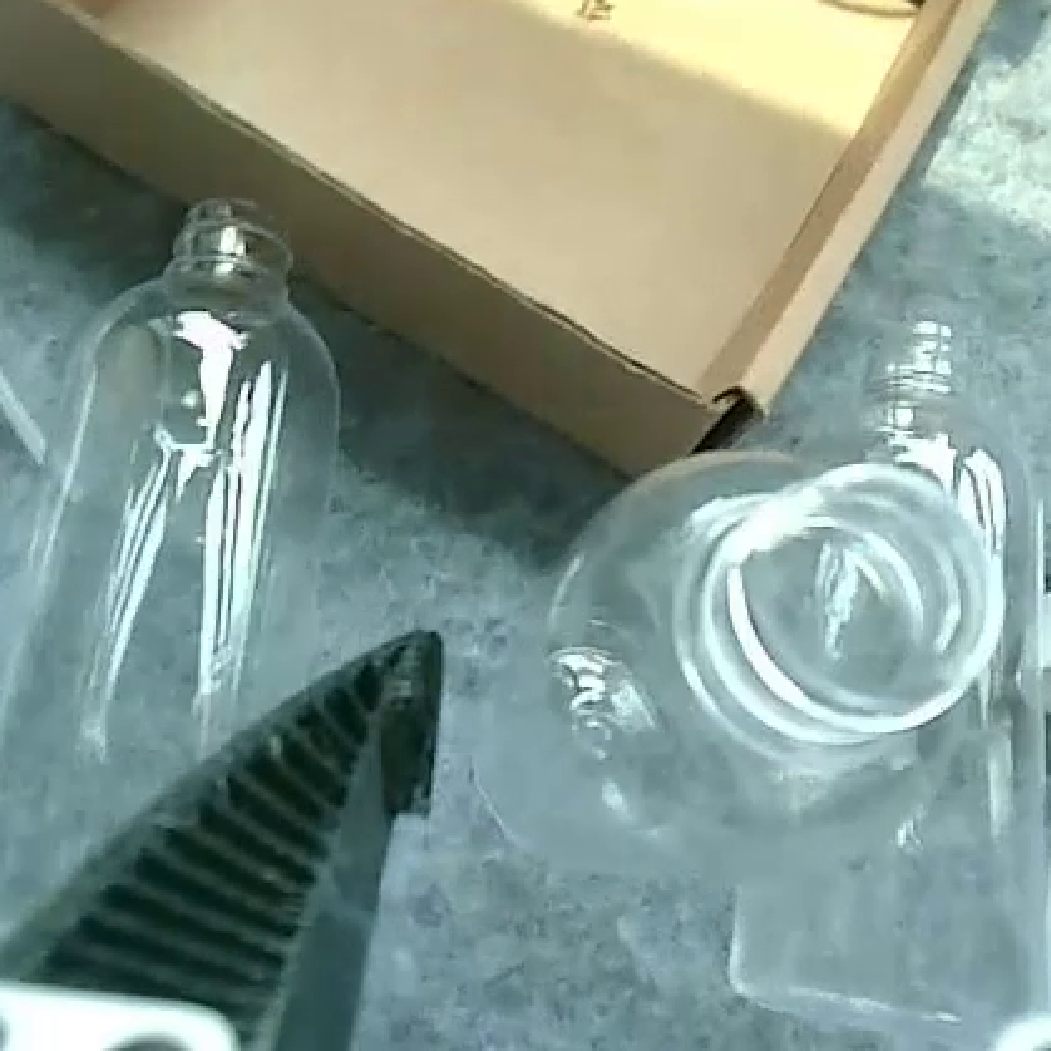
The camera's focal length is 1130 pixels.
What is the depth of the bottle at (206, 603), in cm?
18.0
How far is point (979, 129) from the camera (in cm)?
25.4
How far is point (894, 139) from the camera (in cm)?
19.1
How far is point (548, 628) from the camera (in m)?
0.191
